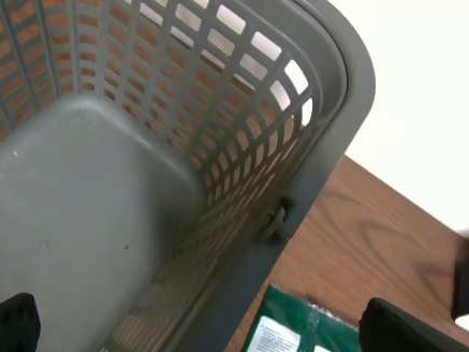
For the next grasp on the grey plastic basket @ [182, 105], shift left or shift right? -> Left!
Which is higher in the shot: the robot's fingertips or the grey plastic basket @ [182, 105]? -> In the shot, the grey plastic basket @ [182, 105] appears higher than the robot's fingertips.
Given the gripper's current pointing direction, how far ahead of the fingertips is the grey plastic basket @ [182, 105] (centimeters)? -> 31.2 centimeters ahead.
